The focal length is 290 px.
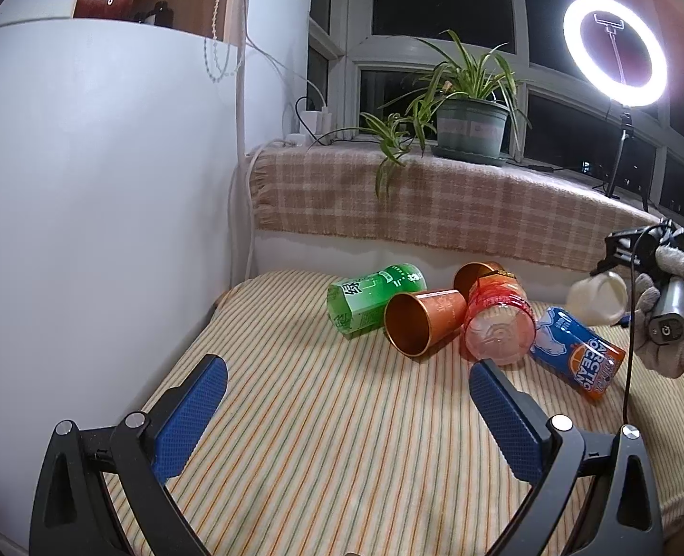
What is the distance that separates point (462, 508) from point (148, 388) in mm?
374

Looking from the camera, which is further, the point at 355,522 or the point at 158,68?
the point at 158,68

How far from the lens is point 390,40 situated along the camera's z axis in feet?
2.769

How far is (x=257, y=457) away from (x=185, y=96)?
0.412m

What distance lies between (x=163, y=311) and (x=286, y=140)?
1.374 ft

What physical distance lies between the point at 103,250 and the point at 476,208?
0.483 meters

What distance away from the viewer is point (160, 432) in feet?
0.200

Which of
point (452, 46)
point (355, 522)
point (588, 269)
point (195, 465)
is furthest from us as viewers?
point (452, 46)

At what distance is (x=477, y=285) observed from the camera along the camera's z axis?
1.086 feet

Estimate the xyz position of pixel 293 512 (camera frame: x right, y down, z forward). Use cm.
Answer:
(-3.6, 17.0, 15.9)

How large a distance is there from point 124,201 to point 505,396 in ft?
1.151

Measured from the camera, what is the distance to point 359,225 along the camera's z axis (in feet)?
1.474

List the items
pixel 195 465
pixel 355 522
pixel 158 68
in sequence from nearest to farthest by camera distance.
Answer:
pixel 355 522
pixel 195 465
pixel 158 68

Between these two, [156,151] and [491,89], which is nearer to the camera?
[156,151]

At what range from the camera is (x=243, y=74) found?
14.68 inches

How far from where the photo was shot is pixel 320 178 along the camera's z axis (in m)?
0.430

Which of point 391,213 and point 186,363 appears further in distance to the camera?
point 391,213

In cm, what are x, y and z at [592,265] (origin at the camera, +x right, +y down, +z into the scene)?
(43.9, -2.1, 37.2)

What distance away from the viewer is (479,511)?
15.0cm

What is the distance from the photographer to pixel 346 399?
262mm

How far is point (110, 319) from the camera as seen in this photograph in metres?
0.244

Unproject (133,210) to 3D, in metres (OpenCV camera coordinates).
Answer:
(-0.231, -0.075, 0.258)

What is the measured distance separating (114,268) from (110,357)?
10.0 cm
